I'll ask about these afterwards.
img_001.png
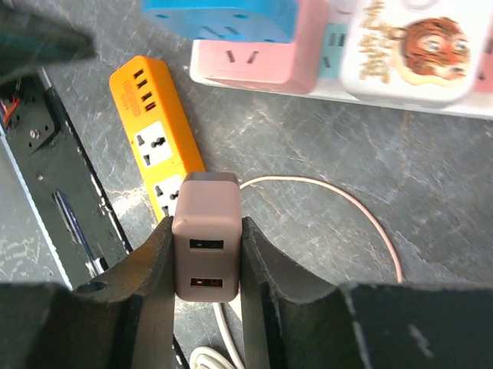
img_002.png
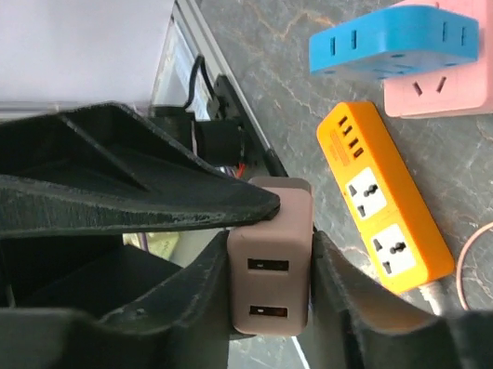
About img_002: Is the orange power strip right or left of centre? right
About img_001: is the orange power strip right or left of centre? left
